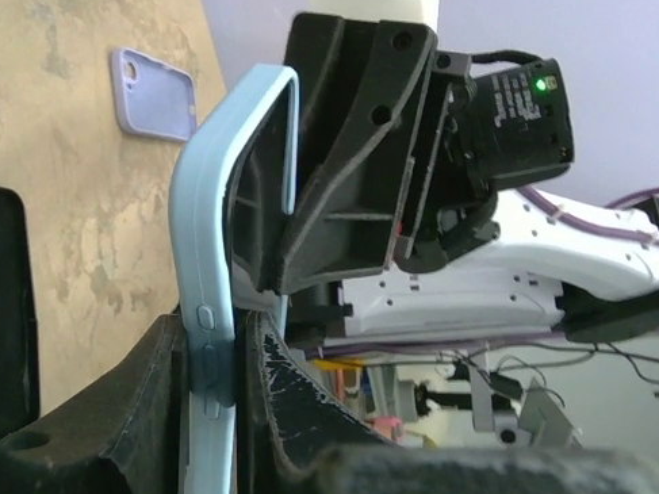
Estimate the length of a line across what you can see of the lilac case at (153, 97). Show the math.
Actual size ≈ 8.2 cm
Endpoints: (151, 56), (156, 139)
Size in pixels = √((156 - 151)² + (139 - 56)²) = 83 px
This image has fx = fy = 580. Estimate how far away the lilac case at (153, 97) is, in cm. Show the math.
Depth = focal length · actual size / size in pixels = 580 · 8.2 / 83 = 57.3 cm
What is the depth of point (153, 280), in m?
0.533
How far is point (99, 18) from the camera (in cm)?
50.0
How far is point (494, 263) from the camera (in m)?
0.421
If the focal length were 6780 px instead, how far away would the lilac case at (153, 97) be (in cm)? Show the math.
Depth = focal length · actual size / size in pixels = 6780 · 8.2 / 83 = 669.8 cm
